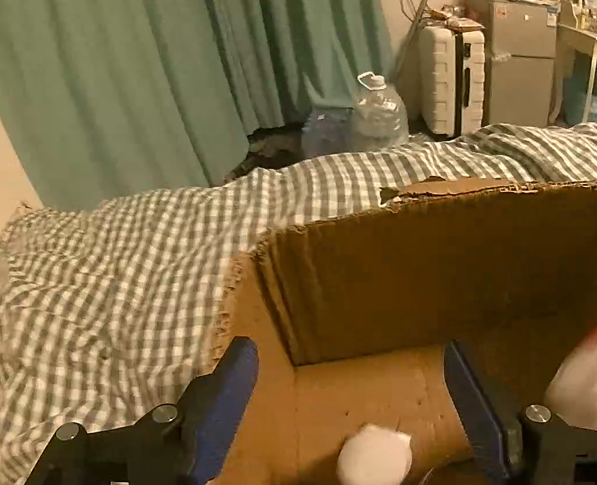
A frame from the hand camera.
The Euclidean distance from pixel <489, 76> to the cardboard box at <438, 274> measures 1775 mm.
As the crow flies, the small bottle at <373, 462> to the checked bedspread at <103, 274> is 398 mm.
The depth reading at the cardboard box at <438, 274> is 219 mm.
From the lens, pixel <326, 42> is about 1751 mm away.
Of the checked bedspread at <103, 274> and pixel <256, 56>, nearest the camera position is the checked bedspread at <103, 274>.
